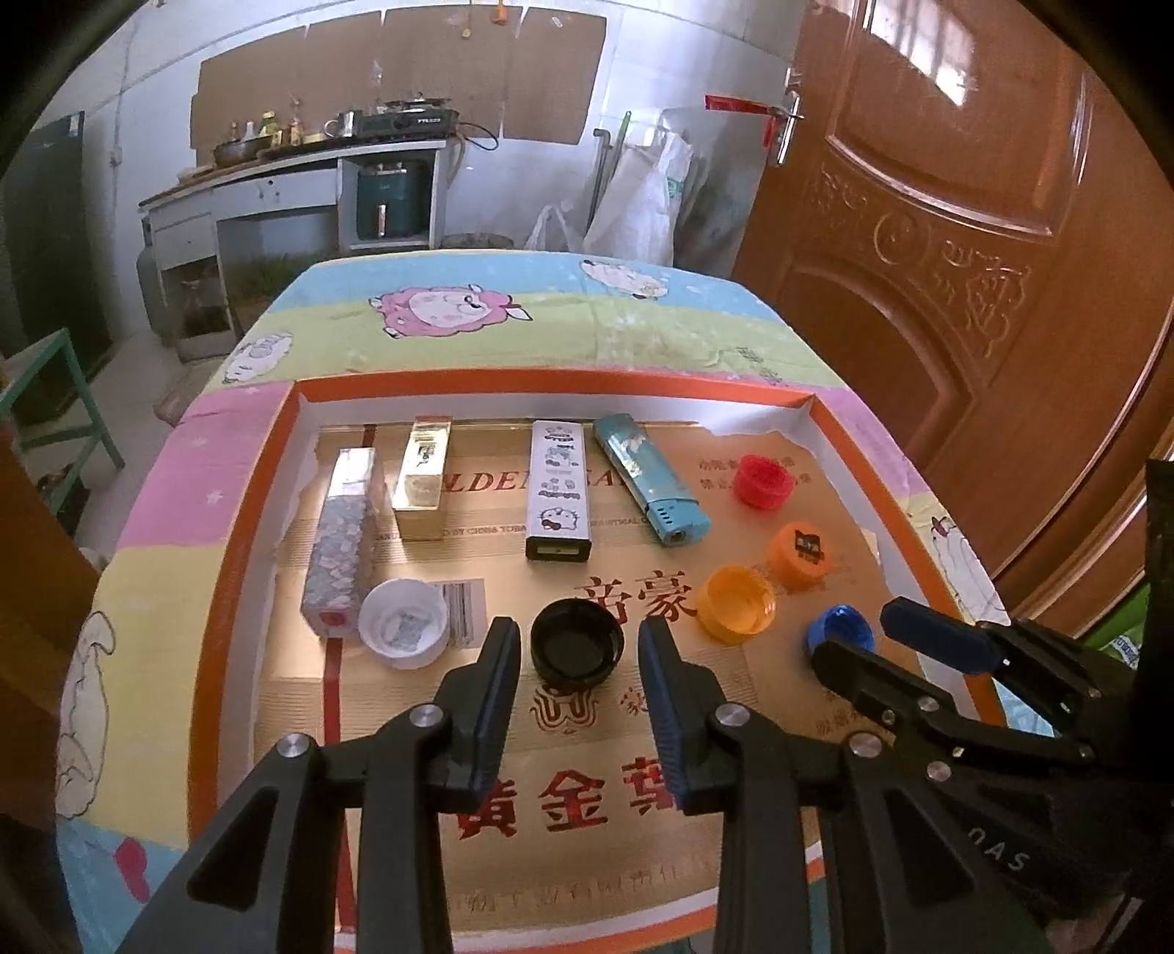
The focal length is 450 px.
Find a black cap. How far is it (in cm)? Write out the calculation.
Position in the image: (577, 650)
Opposite edges: (577, 598), (577, 692)
Span in pixels = 692 - 598 = 94 px
Real span ≈ 3.1 cm
Depth = focal length × real span / span in pixels = 450 × 3.1 / 94 = 14.8 cm
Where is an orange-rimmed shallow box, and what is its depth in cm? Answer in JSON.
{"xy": [558, 386], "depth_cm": 22.1}
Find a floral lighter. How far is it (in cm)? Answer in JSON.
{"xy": [342, 544], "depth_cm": 14.2}
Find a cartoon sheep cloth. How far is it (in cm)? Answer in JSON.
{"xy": [456, 309], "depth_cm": 32.4}
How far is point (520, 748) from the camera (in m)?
0.127
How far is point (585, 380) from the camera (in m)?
0.223
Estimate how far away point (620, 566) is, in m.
0.177
